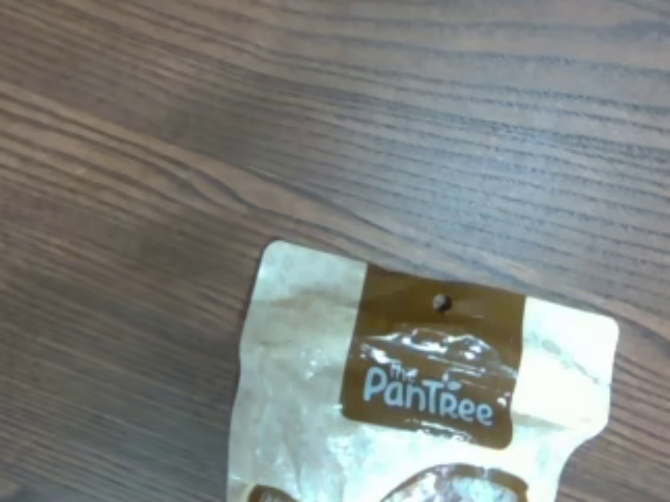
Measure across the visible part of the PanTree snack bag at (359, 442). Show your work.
Actual size ≈ 13.8 cm
Edge pixels: (233, 424), (559, 472)
Apparent size = √((559 - 233)² + (472 - 424)²) = 330 px
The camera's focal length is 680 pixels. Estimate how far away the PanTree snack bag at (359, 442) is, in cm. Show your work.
Distance = focal length · actual size / apparent size = 680 · 13.8 / 330 = 28.4 cm
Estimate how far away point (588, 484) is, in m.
0.292
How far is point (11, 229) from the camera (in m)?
0.288
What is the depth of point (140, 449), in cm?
29.1
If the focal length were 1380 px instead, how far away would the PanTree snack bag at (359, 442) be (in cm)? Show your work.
Distance = focal length · actual size / apparent size = 1380 · 13.8 / 330 = 57.7 cm
